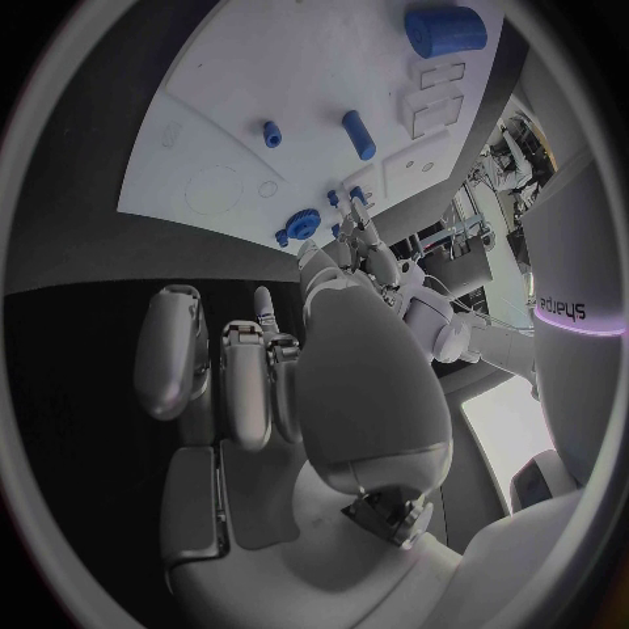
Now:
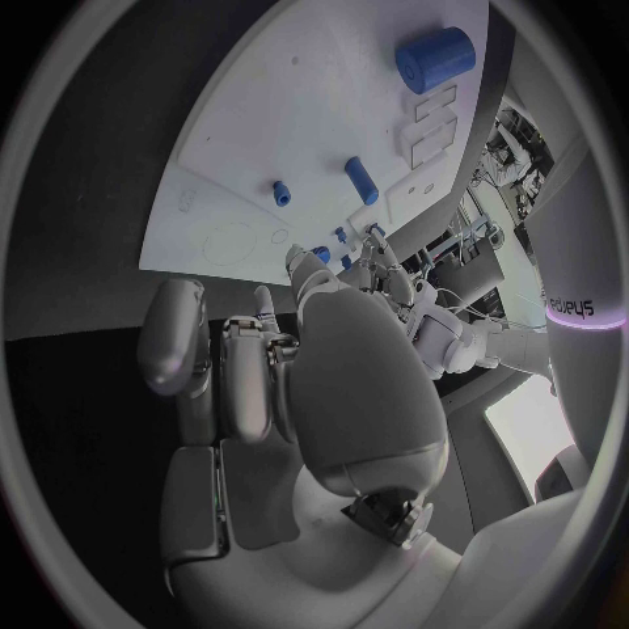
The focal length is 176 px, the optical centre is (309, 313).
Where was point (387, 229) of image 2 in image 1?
[380, 204]
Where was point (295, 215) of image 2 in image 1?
[286, 165]
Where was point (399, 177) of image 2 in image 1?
[398, 147]
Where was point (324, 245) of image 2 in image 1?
[315, 208]
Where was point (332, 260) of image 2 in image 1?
[322, 226]
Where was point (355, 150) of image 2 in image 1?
[355, 103]
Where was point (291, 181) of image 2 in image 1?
[284, 125]
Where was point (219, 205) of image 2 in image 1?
[205, 143]
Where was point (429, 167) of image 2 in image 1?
[430, 143]
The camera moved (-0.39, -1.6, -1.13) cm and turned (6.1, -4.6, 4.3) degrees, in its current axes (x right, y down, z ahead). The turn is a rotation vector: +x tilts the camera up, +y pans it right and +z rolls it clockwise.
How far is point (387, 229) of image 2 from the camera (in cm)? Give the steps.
In image 1: (380, 204)
Lens distortion: too large to triangulate
Depth ≈ 32.6 cm
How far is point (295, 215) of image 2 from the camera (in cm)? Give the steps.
In image 1: (286, 165)
Lens distortion: too large to triangulate
Depth ≈ 17.2 cm
